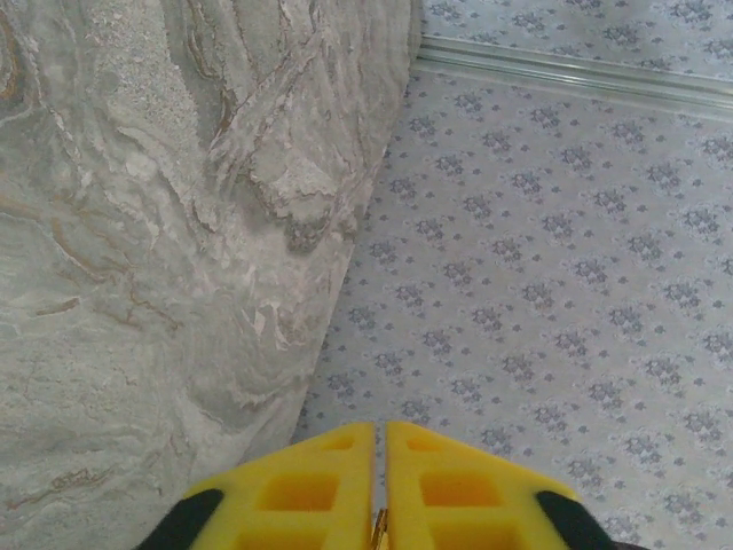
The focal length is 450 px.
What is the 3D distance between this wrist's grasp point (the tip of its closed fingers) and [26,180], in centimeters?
21.4

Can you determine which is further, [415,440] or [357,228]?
[357,228]

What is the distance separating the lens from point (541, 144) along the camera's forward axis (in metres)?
0.737

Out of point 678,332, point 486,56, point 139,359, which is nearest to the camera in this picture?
point 139,359

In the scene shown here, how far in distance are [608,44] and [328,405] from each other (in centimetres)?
70.6

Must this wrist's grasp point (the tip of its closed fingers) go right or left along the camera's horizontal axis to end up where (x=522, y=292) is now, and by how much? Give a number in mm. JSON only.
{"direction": "right", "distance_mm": 237}

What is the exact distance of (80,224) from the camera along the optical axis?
24.1 cm

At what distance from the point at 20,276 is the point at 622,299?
28.39 inches

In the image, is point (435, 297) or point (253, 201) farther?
point (435, 297)

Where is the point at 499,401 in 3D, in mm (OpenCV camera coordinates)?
(198, 195, 693)

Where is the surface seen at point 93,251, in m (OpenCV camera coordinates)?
(-0.158, -0.014, 0.253)

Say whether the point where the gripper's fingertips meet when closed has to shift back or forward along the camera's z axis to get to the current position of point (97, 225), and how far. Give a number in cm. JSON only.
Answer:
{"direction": "forward", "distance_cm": 15.8}

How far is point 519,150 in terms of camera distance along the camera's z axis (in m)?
0.744

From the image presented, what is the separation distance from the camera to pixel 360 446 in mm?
80

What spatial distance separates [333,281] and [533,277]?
1.034 ft

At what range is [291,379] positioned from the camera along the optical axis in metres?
0.605

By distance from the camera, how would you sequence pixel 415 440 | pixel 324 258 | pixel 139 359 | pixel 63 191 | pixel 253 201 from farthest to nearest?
1. pixel 324 258
2. pixel 253 201
3. pixel 139 359
4. pixel 63 191
5. pixel 415 440

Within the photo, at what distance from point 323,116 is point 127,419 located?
0.339 metres

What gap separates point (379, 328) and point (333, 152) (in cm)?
32.3

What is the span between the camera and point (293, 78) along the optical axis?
40.2 centimetres

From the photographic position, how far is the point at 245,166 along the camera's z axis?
1.214 feet

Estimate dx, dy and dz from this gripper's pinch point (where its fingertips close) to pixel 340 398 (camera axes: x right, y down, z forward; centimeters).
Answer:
(-5.3, 16.7, 64.9)

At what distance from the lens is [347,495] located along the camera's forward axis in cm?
6.5

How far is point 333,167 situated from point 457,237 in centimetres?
28.4

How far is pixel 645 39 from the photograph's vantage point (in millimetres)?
632

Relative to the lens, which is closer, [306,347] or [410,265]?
[306,347]

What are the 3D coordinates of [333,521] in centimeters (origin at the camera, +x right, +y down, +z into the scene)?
(-0.5, 3.1, 5.7)
